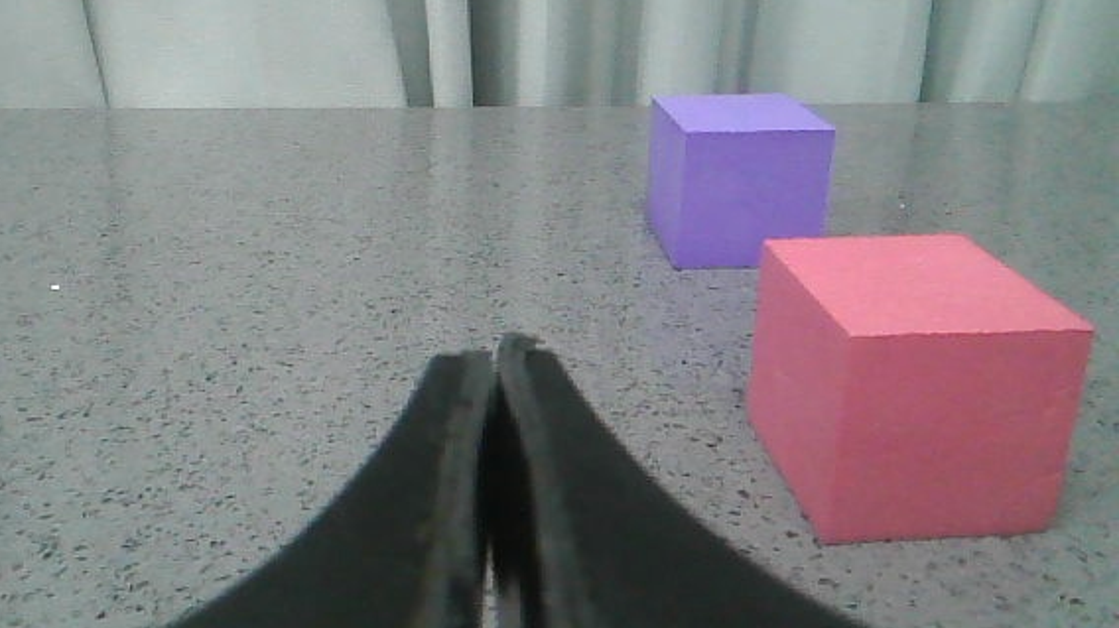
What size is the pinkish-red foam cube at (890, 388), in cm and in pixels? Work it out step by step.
True size ≈ 8.7 cm
Endpoints: (749, 392), (1081, 383)
Size in the image = √((1081 − 749)² + (392 − 383)²) = 332 px
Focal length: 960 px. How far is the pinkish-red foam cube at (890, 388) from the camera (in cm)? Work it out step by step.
Depth = focal length × true size ÷ size in the image = 960 × 8.7 ÷ 332 = 25.2 cm
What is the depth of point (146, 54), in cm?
64.1
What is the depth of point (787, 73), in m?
0.685
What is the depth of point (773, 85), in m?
0.694
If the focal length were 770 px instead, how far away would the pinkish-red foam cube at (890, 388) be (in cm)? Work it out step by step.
Depth = focal length × true size ÷ size in the image = 770 × 8.7 ÷ 332 = 20.2 cm
